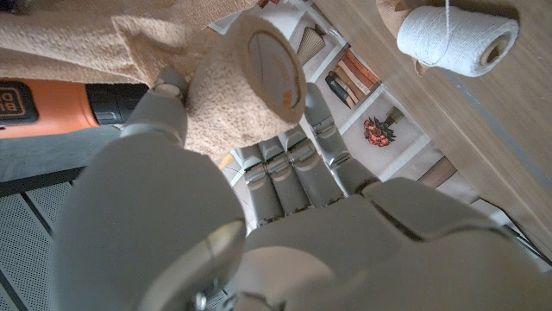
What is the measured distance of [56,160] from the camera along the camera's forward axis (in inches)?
43.41

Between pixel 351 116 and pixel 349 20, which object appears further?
pixel 351 116

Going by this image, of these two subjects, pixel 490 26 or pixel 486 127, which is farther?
pixel 486 127

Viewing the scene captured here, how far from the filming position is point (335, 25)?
551 millimetres

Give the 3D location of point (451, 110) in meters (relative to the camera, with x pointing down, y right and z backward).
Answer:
(-0.088, 0.343, -0.367)

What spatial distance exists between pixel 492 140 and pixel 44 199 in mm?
1774

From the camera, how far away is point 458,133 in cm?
40.0

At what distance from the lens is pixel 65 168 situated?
3.887ft

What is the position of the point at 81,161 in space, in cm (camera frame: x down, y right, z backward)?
(1.0, -123.0, -124.1)

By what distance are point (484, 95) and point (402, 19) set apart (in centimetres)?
15.5

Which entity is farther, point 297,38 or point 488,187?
point 297,38

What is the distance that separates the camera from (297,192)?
11.2 cm

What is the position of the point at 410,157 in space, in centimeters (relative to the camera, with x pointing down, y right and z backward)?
(-0.7, 40.8, -56.7)

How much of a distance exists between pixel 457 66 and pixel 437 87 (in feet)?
0.61

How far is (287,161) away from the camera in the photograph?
0.12 m

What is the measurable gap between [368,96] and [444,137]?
21.1cm

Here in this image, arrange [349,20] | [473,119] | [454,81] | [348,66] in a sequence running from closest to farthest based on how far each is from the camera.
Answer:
1. [454,81]
2. [473,119]
3. [349,20]
4. [348,66]

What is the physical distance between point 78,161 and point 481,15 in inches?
69.86

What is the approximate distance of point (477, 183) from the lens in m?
0.49

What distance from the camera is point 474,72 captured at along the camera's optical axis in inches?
7.92

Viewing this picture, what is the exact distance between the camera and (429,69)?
34.1 centimetres

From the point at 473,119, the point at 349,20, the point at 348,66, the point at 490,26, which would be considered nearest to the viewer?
the point at 490,26

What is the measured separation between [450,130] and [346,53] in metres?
0.32
